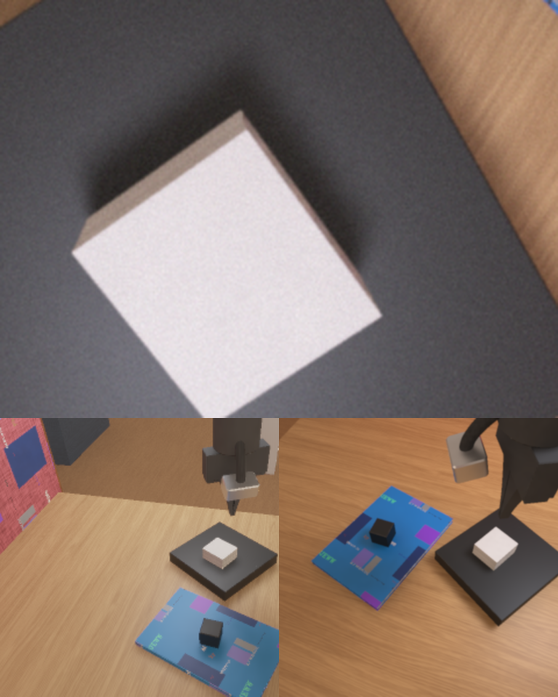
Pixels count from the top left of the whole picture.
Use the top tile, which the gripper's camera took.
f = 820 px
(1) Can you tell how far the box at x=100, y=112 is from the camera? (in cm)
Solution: 18.8
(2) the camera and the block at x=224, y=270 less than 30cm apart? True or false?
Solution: true
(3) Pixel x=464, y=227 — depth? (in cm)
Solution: 20.5
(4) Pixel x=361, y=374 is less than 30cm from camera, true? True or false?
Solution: true
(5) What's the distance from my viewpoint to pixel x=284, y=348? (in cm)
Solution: 18.2
